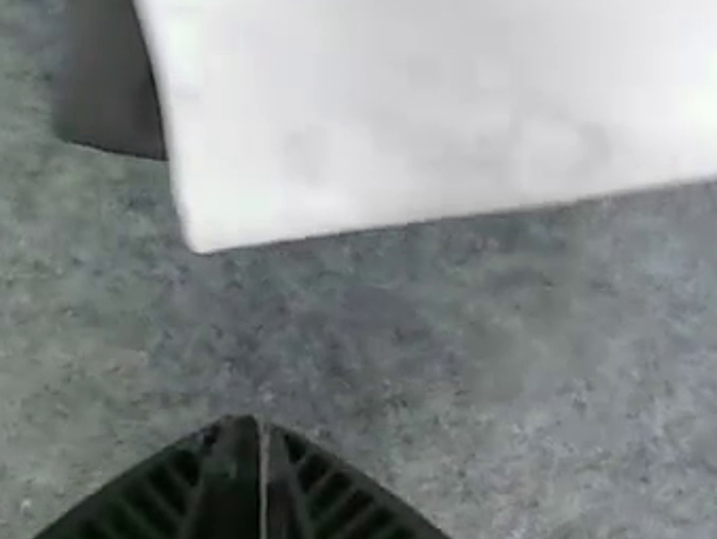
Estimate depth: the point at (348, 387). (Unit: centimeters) Around 23.9 cm
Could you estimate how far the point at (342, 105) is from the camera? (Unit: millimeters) Around 163 mm
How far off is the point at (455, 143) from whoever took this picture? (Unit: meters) Around 0.166 m
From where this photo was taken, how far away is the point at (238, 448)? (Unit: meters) Around 0.127 m
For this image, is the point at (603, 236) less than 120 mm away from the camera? No
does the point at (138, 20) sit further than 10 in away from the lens No
